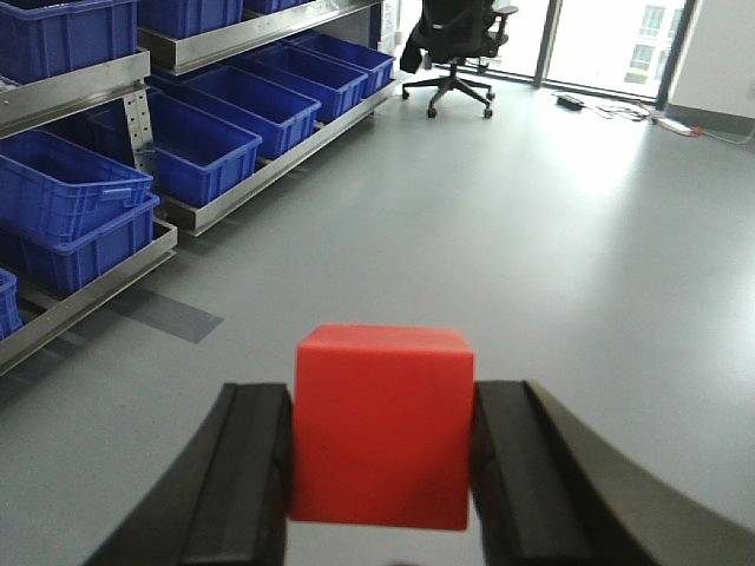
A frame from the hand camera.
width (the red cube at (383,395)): 3.3 centimetres
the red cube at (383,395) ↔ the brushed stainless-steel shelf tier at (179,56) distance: 176.4 centimetres
